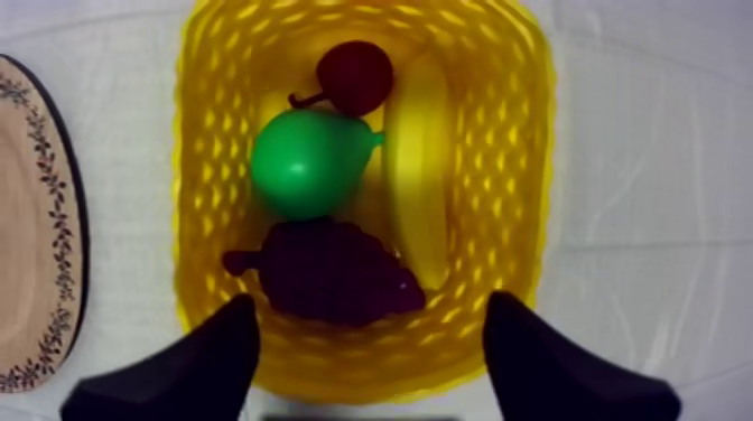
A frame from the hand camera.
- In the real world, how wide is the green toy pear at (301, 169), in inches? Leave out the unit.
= 2.4
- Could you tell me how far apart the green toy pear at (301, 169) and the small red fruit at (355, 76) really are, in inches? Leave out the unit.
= 2.4
